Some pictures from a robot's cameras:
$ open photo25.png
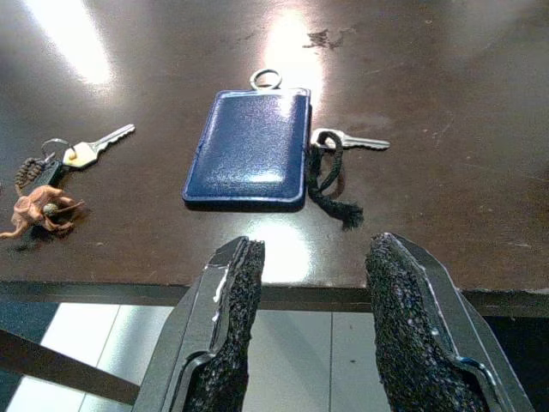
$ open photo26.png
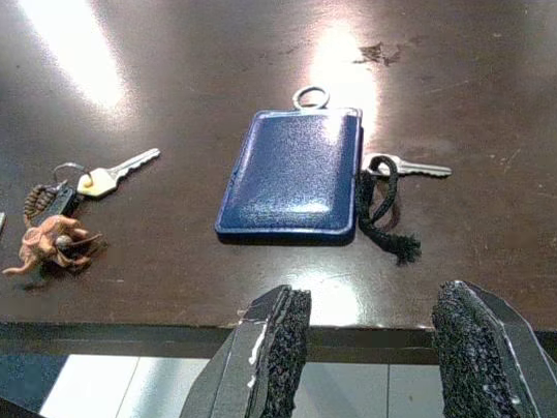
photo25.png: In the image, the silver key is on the left.
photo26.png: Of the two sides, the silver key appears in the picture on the left.
